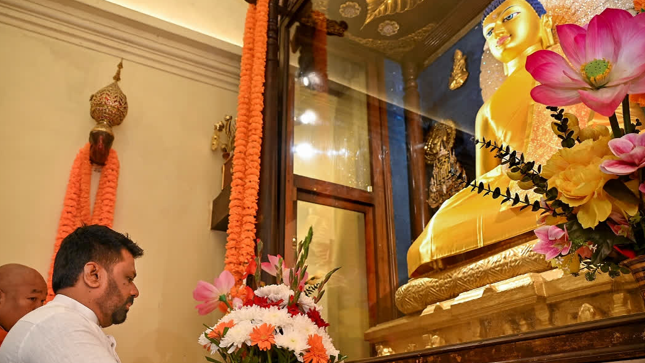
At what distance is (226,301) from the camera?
1.68 meters

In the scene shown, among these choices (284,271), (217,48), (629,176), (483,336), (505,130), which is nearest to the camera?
(629,176)

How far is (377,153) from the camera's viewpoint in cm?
351

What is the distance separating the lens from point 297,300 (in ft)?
5.36

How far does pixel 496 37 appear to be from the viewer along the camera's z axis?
3.04 metres

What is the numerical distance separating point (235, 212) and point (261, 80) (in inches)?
36.8

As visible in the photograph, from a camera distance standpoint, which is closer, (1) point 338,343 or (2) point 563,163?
(2) point 563,163

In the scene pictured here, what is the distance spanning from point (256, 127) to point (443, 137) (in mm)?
1171

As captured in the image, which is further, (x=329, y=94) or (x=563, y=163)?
(x=329, y=94)

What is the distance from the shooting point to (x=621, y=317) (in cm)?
138

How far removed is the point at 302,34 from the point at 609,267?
3040 millimetres

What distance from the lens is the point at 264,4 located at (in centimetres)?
385

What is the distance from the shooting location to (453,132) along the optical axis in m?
3.25

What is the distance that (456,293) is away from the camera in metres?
2.39

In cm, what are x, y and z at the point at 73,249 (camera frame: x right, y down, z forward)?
(-71, 19, 155)

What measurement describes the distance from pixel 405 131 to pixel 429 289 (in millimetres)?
1285

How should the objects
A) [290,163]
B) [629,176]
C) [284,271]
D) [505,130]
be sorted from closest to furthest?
[629,176] → [284,271] → [505,130] → [290,163]

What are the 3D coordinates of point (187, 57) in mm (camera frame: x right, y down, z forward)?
(-1108, -1017, 4475)

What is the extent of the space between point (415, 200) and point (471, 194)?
2.21 ft

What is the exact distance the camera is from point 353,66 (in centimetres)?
371

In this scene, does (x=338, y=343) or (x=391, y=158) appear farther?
(x=391, y=158)

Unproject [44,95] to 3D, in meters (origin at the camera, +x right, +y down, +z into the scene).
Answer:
(-1.95, -0.60, 3.82)

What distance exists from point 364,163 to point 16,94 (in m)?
2.42
